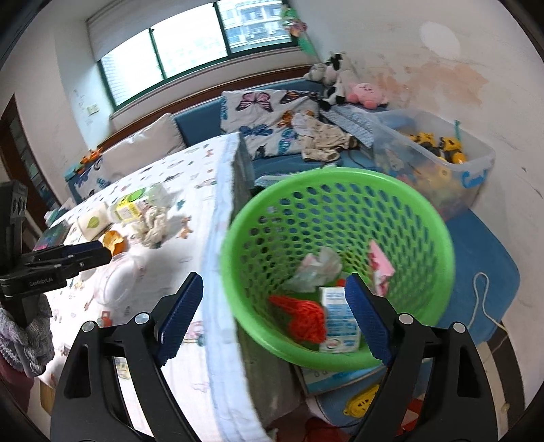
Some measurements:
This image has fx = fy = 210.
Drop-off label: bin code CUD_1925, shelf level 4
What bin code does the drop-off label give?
CUD_1925
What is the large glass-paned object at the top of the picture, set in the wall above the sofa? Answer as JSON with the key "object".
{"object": "window"}
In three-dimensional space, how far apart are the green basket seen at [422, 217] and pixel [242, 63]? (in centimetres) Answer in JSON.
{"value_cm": 196.9}
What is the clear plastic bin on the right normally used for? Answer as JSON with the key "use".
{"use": "storing things"}
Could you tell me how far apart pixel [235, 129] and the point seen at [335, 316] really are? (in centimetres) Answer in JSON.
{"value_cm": 112.1}
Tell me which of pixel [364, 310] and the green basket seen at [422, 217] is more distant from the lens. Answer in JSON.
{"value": "green basket seen at [422, 217]"}
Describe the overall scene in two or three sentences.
A room has a long table covered with a patterned white cloth and scattered with small items, next to a round green container holding a few packages. Behind them are a blue sofa with cushions and soft toys, a clear plastic bin and a wide window. Black gripper jaws show along the bottom edge, and a gloved hand with a black device is at the left.
